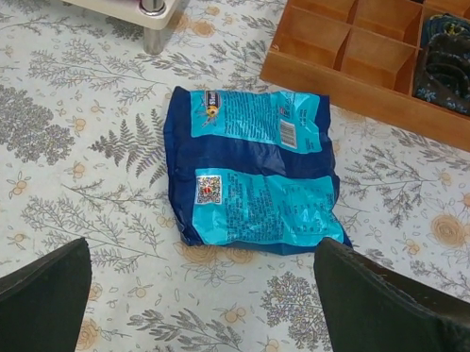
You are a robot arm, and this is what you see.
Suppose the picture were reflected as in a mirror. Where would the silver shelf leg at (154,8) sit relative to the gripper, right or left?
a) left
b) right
b
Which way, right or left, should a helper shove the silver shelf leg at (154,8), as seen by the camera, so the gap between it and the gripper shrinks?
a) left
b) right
b
